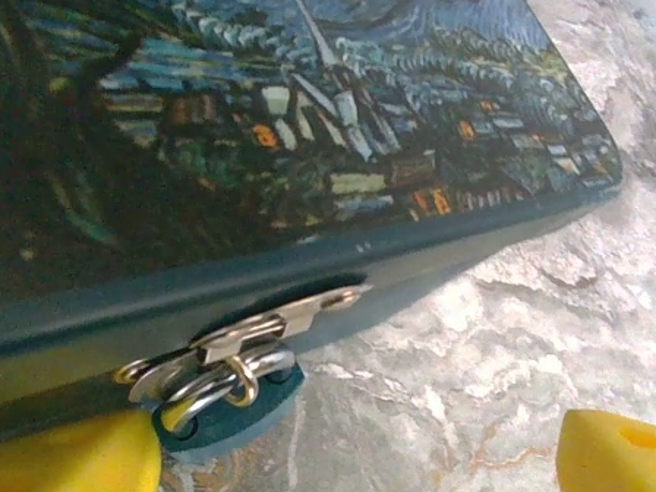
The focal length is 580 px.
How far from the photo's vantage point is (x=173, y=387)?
0.087 meters

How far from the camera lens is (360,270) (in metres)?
0.074

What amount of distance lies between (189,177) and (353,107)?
1.09 inches

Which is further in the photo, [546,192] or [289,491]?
[289,491]

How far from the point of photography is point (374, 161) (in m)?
0.078

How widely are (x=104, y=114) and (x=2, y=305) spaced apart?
2.3 centimetres

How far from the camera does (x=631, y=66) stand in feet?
1.406

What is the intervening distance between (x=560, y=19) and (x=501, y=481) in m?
0.335

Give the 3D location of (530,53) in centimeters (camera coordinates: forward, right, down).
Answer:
(10.9, 4.0, -3.8)

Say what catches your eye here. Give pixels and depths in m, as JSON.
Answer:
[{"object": "hasp", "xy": [268, 328], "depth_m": 0.080}]

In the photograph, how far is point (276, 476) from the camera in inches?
4.80

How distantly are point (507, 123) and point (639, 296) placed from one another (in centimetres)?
20.0

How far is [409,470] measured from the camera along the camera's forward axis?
14.1 centimetres

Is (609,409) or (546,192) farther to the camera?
(609,409)

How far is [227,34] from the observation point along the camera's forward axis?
0.248 feet

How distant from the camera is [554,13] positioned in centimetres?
38.0

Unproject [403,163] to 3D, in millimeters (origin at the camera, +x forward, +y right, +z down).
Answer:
(80, 11, -12)

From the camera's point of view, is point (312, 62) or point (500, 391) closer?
point (312, 62)
